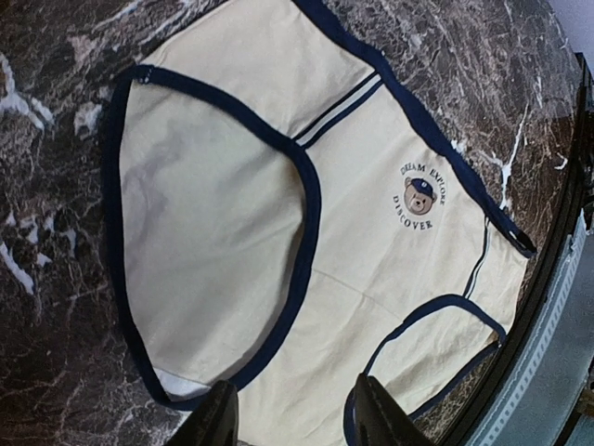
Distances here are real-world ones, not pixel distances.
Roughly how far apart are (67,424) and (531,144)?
1.358ft

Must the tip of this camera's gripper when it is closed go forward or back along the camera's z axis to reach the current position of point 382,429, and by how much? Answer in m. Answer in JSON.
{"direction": "back", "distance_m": 0.031}

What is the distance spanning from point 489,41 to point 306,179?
23.8cm

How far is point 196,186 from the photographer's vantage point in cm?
13.3

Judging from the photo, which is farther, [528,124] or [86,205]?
[528,124]

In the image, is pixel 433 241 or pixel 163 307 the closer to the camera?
pixel 163 307

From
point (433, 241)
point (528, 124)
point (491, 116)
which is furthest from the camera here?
point (528, 124)

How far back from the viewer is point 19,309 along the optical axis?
4.04 inches

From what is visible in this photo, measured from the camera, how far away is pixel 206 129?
0.437ft

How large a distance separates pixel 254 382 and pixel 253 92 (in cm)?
14.1

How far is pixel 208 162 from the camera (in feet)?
0.44

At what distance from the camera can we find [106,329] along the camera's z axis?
11.9 cm

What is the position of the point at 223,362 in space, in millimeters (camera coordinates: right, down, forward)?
(-31, 66, 140)

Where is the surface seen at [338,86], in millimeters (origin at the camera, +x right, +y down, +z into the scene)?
(26, -73, 158)

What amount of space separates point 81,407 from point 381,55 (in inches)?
9.93

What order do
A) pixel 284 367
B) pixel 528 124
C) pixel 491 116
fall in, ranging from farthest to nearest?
1. pixel 528 124
2. pixel 491 116
3. pixel 284 367

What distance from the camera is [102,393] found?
117 mm

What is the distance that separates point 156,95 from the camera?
0.12m

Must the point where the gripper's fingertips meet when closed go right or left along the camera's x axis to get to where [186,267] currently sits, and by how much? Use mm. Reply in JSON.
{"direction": "left", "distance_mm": 47}

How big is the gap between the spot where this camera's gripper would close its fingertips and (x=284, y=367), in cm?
6.3

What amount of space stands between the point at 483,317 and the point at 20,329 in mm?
301

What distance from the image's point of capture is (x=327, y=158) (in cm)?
15.6

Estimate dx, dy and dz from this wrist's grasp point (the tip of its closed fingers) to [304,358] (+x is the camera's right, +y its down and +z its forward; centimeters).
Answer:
(0.6, 1.6, 6.4)

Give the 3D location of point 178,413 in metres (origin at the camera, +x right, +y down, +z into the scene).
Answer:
(-0.054, 0.093, 0.132)

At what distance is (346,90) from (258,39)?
0.05m

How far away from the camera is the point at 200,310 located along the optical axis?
0.444 feet
